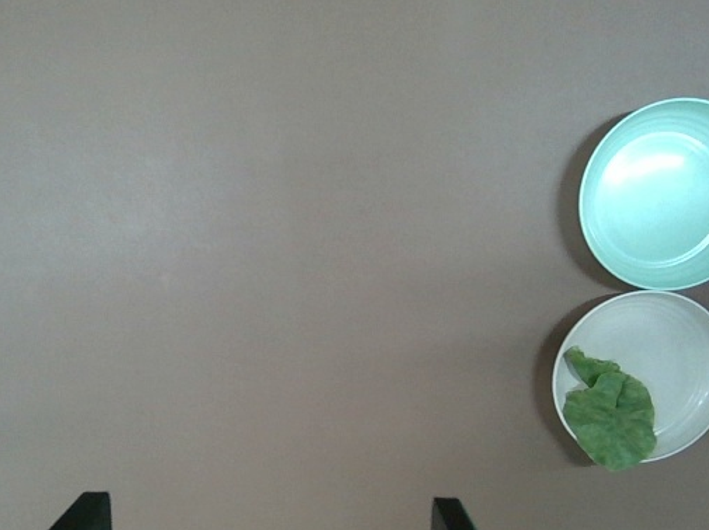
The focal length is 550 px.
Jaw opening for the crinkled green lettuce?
around 10.0 cm
